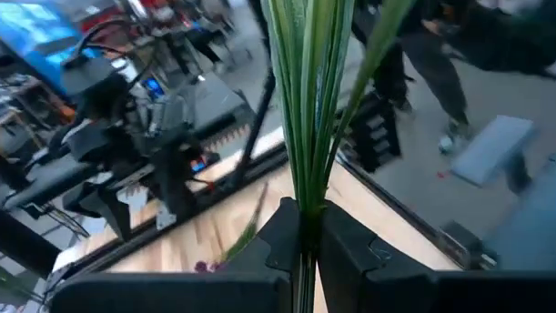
What's the depth of the spot at (146, 289) in this frame? Measure in centimetres. Format: JSON
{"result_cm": 4}

Please tell me the depth of the spot at (261, 284) as seen from the camera. Measure in centimetres. Format: JSON
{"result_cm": 3}

Please report the distance between the lens and the spot at (304, 109). Measure in centimetres. Format: JSON
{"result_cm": 9}

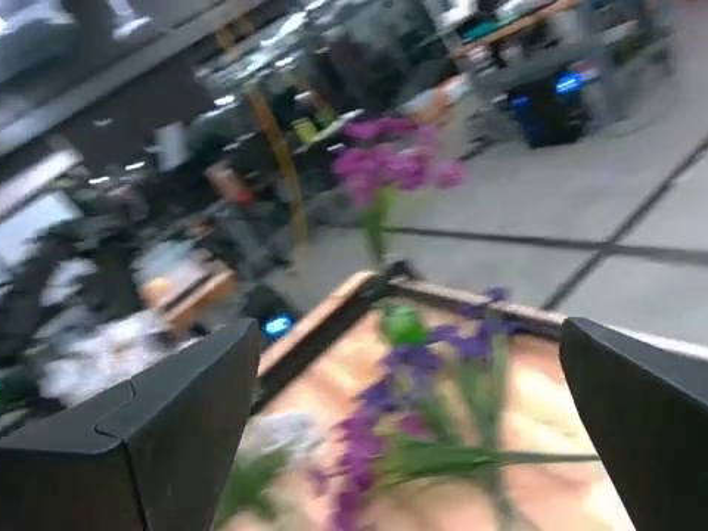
What's the depth of the spot at (328, 49) in this frame? Measure in centimetres. Format: JSON
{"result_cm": 490}

Please tell me the depth of the spot at (453, 339) as seen from the camera. Measure in centimetres. Format: JSON
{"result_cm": 59}

Please report the distance between the lens and the spot at (354, 372). Measure in centimetres. Format: JSON
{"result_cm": 74}

